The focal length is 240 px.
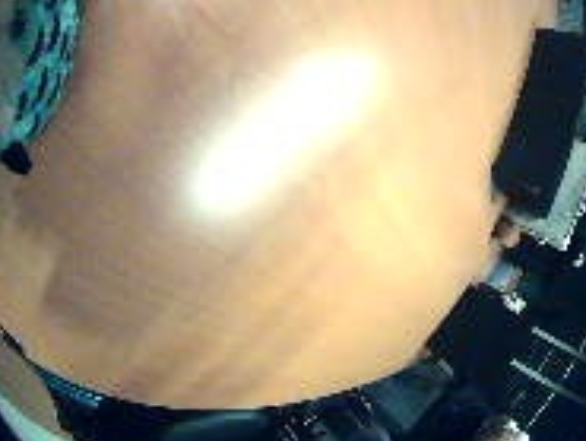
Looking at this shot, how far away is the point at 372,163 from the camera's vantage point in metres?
0.190

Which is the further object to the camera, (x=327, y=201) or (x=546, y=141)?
(x=546, y=141)

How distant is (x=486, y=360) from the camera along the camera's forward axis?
560mm

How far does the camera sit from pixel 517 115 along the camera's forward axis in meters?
0.296

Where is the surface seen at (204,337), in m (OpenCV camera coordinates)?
(-0.080, 0.103, 0.201)

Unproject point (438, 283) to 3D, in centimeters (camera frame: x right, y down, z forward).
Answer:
(31.2, 15.6, 46.6)

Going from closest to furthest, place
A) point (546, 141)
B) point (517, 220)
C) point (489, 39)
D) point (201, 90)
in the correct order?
point (201, 90)
point (489, 39)
point (546, 141)
point (517, 220)

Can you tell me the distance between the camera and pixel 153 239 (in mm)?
141

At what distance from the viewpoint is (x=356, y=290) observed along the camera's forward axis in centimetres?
28.0

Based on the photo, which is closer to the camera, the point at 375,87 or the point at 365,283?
the point at 375,87

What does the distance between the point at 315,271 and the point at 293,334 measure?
0.091 metres

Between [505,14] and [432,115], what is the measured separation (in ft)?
0.835

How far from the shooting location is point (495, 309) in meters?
0.603

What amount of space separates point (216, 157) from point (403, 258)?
27.6 cm

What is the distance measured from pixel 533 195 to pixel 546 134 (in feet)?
0.394

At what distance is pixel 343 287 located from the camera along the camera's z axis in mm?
262

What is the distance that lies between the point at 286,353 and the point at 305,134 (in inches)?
9.90

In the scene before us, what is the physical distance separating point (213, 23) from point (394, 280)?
1.148 ft

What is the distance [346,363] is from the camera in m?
0.400

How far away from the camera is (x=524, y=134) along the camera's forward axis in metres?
0.288

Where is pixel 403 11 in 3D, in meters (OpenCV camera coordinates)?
(0.078, -0.160, 0.123)

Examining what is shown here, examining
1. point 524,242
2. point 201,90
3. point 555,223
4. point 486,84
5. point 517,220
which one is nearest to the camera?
point 201,90

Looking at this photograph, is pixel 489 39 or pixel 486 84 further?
pixel 486 84
